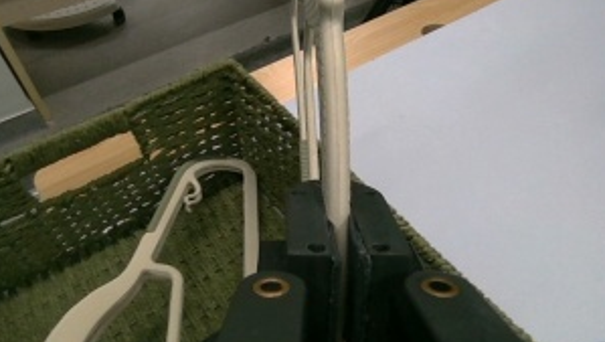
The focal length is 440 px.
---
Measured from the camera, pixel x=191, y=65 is 1588 millimetres away.
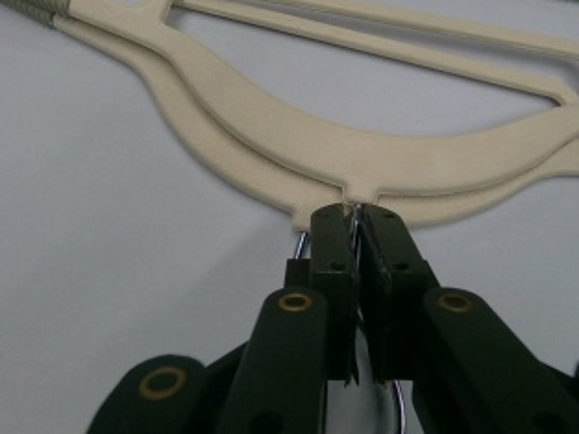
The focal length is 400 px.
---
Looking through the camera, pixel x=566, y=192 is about 118 millimetres away.
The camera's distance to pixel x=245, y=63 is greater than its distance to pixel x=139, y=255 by 24 millimetres.
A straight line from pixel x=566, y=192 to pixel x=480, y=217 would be 30 millimetres long.
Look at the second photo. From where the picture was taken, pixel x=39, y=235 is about 112 millimetres away.
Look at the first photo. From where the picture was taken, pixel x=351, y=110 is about 489 millimetres away.
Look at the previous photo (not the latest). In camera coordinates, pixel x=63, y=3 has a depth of 1246 millimetres.
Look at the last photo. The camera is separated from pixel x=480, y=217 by 115 millimetres.
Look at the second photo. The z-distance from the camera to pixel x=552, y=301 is 107 millimetres.
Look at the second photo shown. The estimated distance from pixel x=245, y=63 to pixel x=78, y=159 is 59 millimetres.
